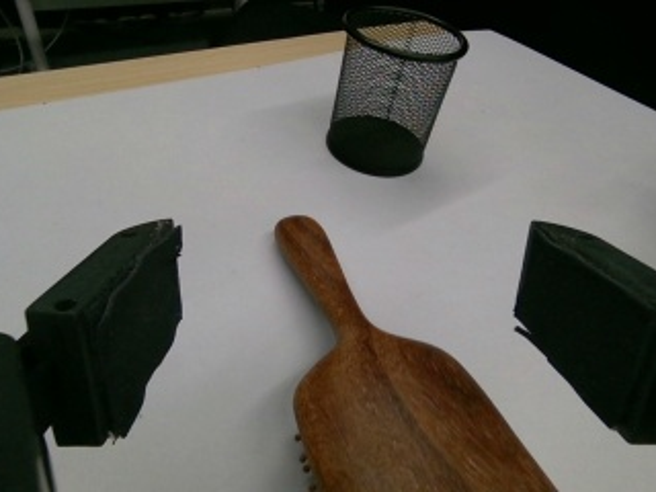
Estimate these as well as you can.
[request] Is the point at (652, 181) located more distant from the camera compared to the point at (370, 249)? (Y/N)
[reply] Y
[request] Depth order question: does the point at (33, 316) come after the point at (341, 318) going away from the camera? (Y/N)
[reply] N
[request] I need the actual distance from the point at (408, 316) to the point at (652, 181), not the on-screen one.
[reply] 31.7 cm
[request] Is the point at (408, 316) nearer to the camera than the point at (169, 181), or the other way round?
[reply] The point at (408, 316)
